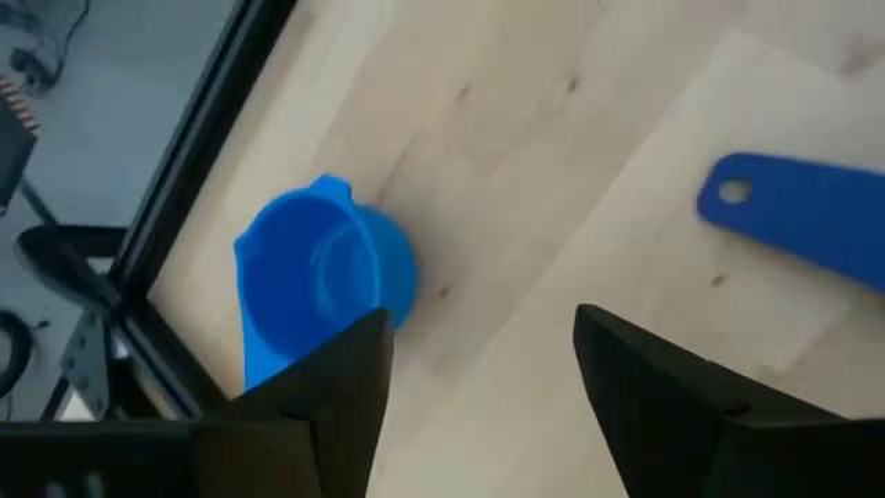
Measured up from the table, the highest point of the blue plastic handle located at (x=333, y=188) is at 5 centimetres.
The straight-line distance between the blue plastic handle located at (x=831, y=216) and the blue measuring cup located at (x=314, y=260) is 22 centimetres.
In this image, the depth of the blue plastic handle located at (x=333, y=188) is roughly 19 centimetres.
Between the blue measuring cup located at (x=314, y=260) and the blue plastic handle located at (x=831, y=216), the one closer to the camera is the blue plastic handle.
